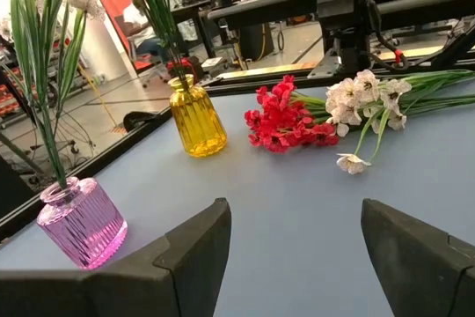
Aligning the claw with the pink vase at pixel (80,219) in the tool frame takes 7.5 inches to the left and 3.4 inches down.
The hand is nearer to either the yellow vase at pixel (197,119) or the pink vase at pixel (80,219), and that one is the pink vase.
